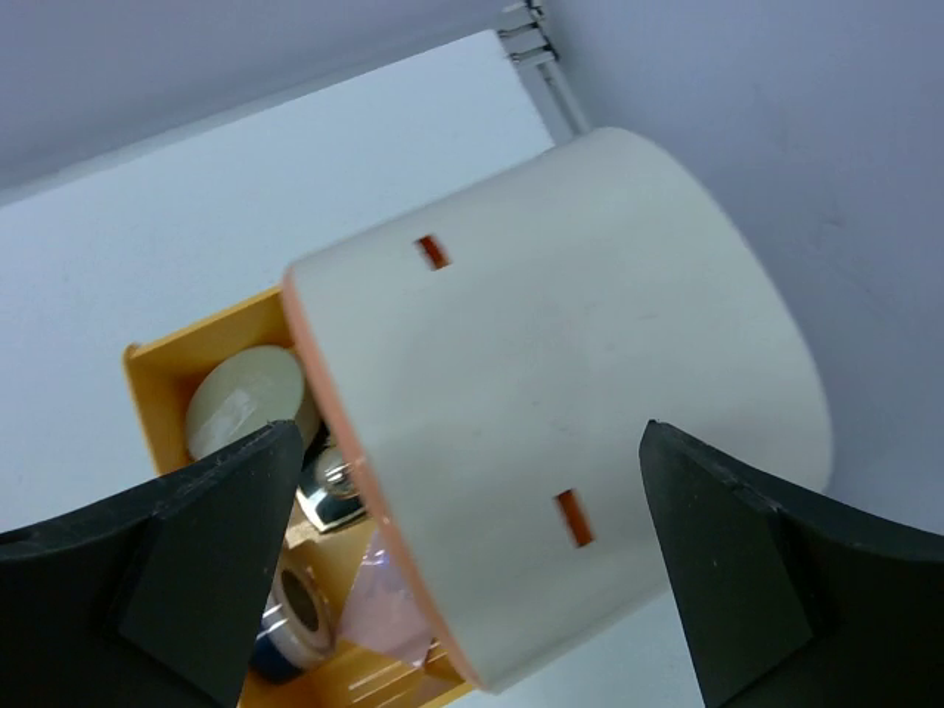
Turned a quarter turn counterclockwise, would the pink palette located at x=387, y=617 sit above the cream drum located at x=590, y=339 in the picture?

no

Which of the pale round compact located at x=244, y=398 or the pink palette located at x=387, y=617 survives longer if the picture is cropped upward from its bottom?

the pale round compact

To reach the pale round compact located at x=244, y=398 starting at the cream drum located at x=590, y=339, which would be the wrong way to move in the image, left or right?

right

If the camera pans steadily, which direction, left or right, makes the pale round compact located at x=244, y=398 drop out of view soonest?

right

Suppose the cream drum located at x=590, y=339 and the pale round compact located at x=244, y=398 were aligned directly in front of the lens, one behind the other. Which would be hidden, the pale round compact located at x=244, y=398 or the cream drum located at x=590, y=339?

the pale round compact

